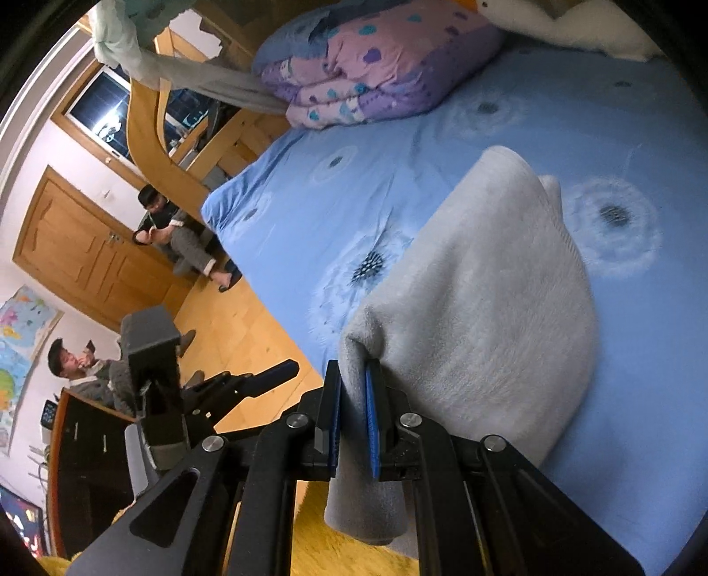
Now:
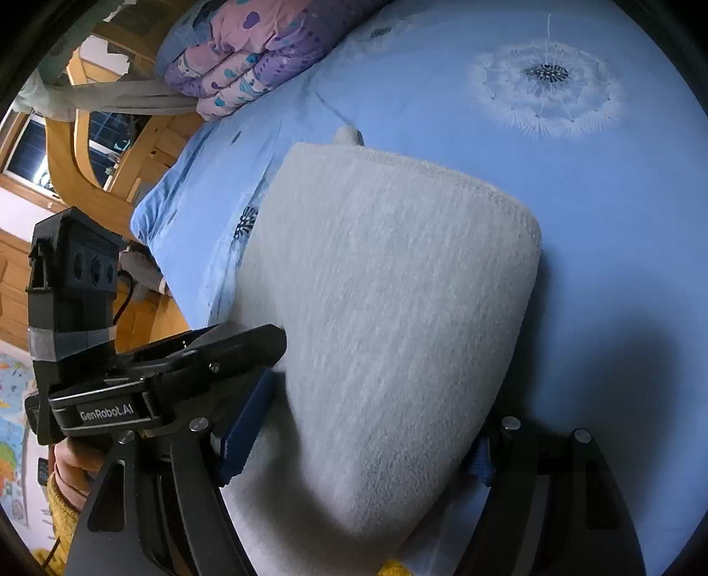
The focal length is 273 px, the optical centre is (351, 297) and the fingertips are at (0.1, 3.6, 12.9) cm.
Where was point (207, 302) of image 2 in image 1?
[323, 321]
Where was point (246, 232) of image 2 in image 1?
[373, 275]
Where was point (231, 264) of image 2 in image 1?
[358, 298]
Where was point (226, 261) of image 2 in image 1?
[349, 293]
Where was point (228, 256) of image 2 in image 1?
[351, 288]
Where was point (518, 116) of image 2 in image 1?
[588, 254]
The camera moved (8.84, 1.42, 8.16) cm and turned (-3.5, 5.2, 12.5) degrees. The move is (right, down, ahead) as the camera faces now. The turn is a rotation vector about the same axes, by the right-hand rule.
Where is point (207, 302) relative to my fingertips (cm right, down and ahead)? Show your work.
Match in image 1: (323, 321)
Lens distortion: too large to triangulate
Depth ≈ 25.9 cm
Right of the camera ≈ -15.2 cm
Down from the camera ≈ 0.5 cm
From the fingertips = (right, down, depth) - fingertips = (-15.2, 0.5, 25.9) - (0.1, 3.6, 12.9) = (-15.3, -3.1, 13.0) cm
If I closed now, would that point be between the fingertips? no
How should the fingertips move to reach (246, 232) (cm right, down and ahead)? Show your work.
Match in image 1: (373, 275)
Lens distortion: too large to triangulate
Depth ≈ 24.5 cm
Right of the camera ≈ -10.2 cm
Down from the camera ≈ -6.3 cm
From the fingertips = (right, down, depth) - fingertips = (-10.2, -6.3, 24.5) - (0.1, 3.6, 12.9) = (-10.3, -9.9, 11.6) cm
If I closed now, would that point be between the fingertips? no
